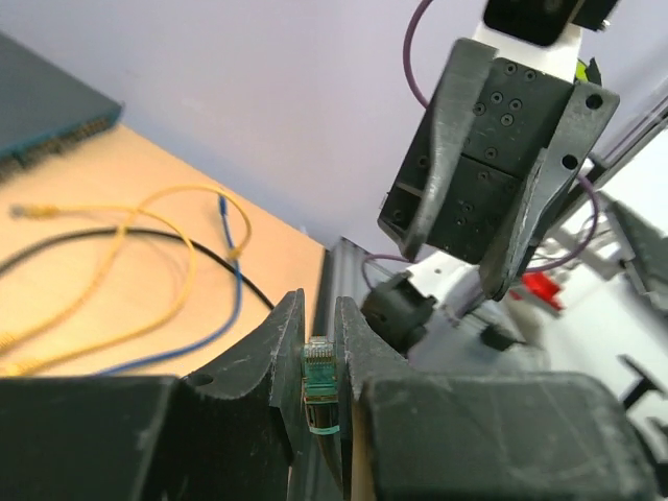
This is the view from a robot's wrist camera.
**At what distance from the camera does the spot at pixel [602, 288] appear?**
Approximately 2703 millimetres.

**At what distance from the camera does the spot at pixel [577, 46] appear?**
Approximately 207 millimetres.

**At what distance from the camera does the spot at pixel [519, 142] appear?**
Approximately 202 millimetres.

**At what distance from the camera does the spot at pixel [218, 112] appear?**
Approximately 719 millimetres.

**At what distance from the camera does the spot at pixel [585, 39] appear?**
Approximately 647 millimetres.

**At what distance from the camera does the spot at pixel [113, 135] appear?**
Approximately 661 millimetres.

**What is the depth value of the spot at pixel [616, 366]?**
Approximately 2393 millimetres.

